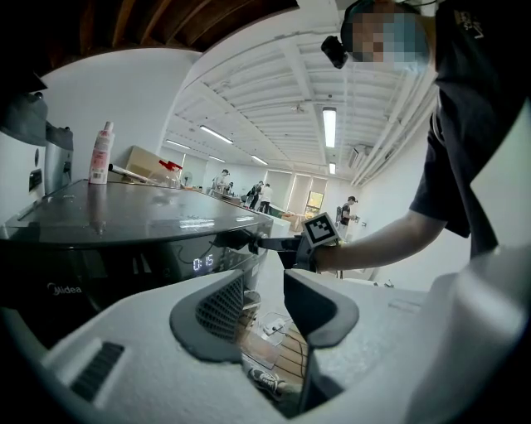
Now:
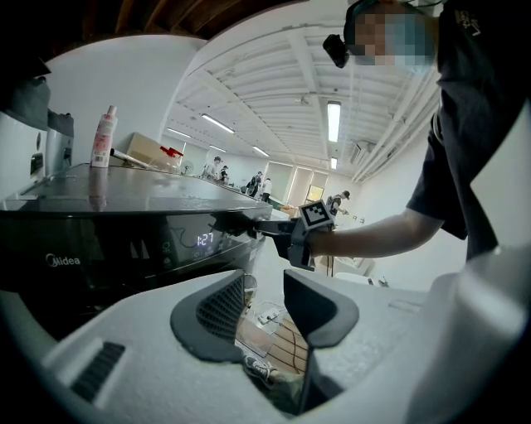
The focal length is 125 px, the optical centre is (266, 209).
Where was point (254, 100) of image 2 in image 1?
[250, 110]
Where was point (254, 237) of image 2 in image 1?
[255, 252]
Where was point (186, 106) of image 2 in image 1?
[184, 118]
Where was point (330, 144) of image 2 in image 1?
[328, 150]
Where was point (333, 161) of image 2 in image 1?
[332, 166]
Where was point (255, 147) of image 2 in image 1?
[254, 156]
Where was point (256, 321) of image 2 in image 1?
[262, 333]
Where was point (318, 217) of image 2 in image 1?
[322, 233]
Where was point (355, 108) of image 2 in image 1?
[350, 113]
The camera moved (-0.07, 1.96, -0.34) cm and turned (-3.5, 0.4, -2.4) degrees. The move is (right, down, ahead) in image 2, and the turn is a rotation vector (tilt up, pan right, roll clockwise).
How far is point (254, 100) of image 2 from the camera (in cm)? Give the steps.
Match in image 1: (250, 110)
Lens distortion: too large to triangulate
Estimated depth: about 223.7 cm
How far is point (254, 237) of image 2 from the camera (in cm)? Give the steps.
Match in image 1: (255, 252)
Lens distortion: small
Without the rotation = (255, 252) rotated by (3.5, -0.4, 2.4) degrees = (253, 243)
Parallax in y = 243 - 237 = 6 px, too small to triangulate
Estimated depth: about 35.4 cm
